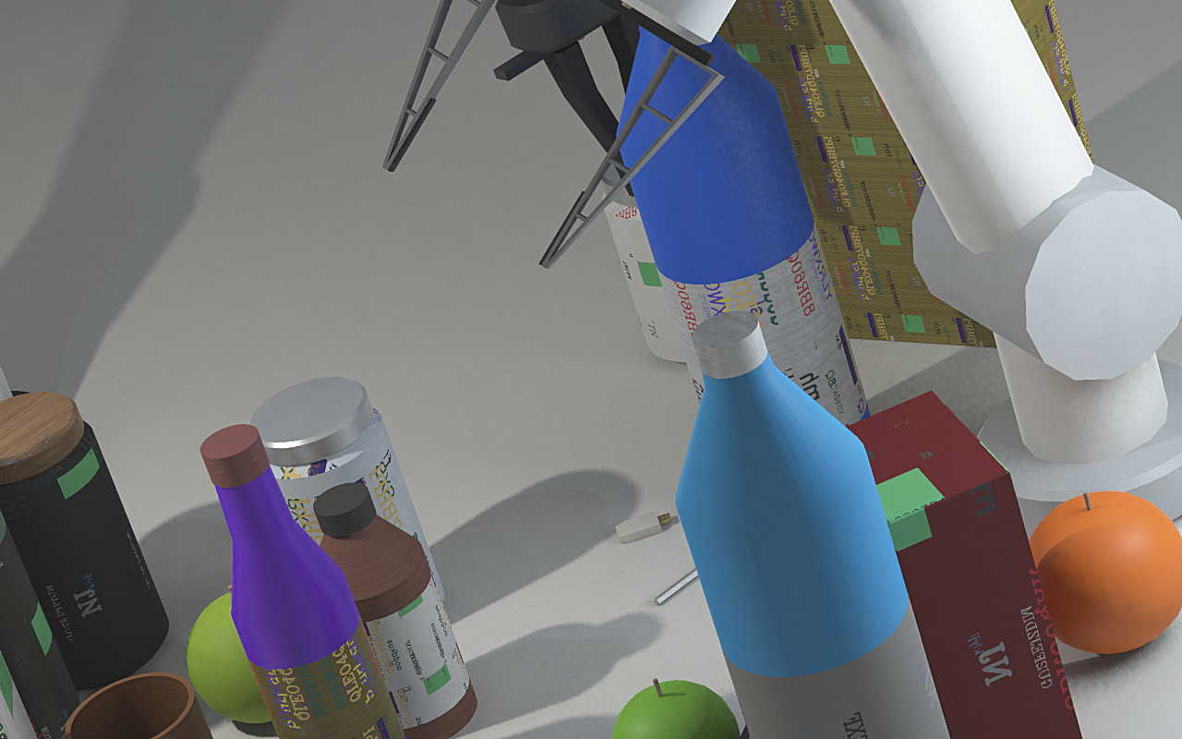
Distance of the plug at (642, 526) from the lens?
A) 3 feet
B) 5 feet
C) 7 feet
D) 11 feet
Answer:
C
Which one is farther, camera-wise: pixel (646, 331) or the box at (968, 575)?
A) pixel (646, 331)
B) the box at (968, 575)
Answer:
A
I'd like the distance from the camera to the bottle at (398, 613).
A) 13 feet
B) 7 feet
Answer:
B
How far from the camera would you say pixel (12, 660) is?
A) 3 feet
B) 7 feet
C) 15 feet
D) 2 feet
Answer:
B
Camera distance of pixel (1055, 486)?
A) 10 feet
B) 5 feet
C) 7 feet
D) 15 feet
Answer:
C
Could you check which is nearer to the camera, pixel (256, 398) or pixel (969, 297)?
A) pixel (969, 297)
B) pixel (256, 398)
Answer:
A
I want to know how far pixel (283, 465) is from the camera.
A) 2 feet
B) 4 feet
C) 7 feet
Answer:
C
